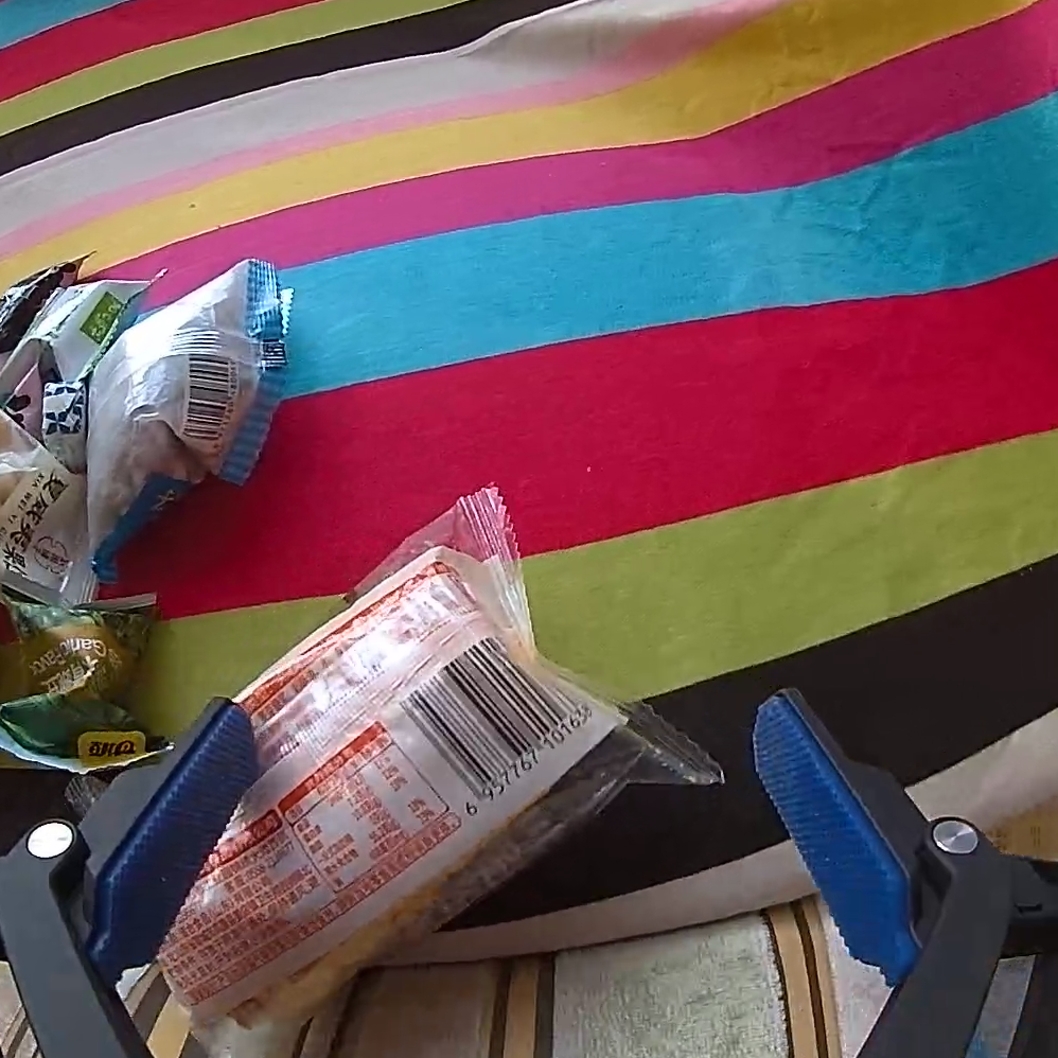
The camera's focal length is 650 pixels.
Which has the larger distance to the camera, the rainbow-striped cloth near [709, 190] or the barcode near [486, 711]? rainbow-striped cloth
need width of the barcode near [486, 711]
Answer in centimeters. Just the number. 2.1
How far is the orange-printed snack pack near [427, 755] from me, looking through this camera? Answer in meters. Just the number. 0.108
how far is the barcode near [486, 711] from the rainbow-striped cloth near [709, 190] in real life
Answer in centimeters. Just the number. 22.3
